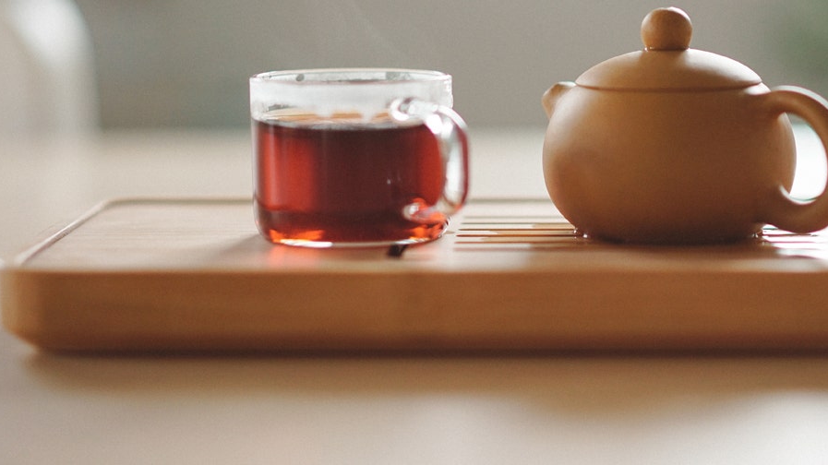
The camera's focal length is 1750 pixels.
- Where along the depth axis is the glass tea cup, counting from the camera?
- 66.4 cm
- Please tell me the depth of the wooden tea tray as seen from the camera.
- 62.5 cm
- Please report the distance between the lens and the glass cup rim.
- 73.1 cm
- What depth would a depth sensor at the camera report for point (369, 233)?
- 67.1 cm
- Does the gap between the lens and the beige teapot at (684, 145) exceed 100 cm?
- No
